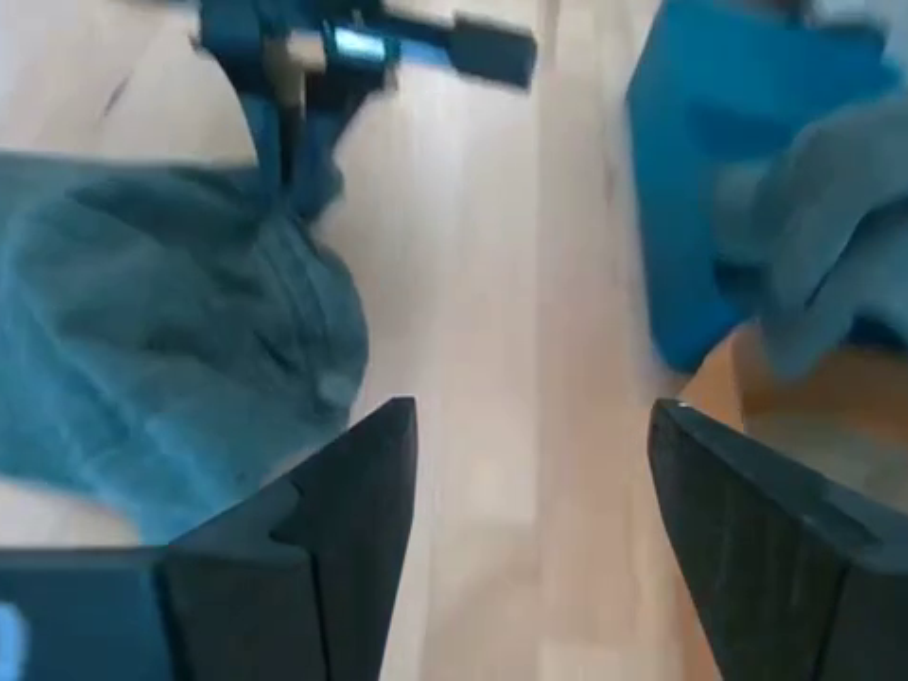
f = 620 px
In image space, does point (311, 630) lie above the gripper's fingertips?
no
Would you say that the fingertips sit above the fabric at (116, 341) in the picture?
no
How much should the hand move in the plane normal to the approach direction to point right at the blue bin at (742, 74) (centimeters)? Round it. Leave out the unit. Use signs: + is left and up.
-18, 8
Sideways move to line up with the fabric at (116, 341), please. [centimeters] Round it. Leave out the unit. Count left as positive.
14
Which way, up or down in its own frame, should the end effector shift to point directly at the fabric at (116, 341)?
down
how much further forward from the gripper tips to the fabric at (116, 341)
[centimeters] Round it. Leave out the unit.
11
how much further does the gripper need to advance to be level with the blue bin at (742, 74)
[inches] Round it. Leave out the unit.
15
